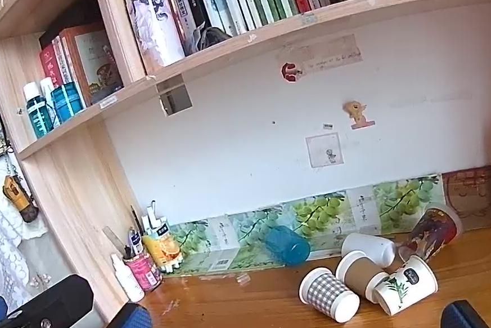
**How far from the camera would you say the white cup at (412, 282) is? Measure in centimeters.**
Roughly 49.3 cm from the viewpoint.

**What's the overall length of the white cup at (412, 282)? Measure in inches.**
3.7 in, roughly.

